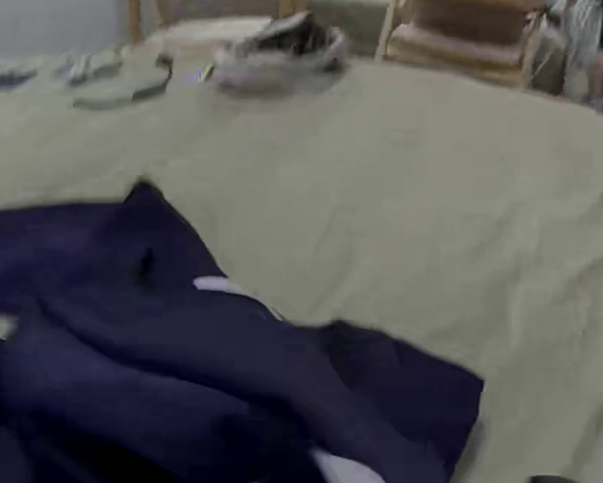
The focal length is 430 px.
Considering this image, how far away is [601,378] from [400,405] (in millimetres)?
146

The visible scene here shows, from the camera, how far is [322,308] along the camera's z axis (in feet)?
0.923

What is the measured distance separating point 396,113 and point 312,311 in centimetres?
35.8

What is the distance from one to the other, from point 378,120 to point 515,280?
0.297 metres

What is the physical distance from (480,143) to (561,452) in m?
0.393

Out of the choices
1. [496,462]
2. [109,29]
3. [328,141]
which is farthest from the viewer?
[109,29]

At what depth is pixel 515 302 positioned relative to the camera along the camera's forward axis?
27.8cm

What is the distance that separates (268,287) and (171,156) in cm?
23.0

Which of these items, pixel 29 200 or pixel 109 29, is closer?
pixel 29 200

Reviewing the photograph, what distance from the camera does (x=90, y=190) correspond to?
0.408m

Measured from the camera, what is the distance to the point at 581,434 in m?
0.193

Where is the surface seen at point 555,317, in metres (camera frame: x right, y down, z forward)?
(0.181, 0.053, 0.266)

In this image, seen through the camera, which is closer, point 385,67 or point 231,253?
point 231,253

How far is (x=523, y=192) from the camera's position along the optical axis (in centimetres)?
39.7

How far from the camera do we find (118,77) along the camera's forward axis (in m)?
0.706

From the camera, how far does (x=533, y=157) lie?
1.523ft

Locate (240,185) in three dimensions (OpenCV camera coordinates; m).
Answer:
(-0.058, -0.052, 0.400)

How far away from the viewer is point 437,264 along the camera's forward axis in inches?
12.30

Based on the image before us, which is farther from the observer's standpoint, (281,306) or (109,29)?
(109,29)

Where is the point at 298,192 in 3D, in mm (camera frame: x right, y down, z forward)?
(-4, -44, 389)

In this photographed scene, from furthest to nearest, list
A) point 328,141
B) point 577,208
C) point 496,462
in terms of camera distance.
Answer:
point 328,141 > point 577,208 > point 496,462

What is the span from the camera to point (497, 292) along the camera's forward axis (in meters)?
0.287

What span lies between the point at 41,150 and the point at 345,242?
0.424m
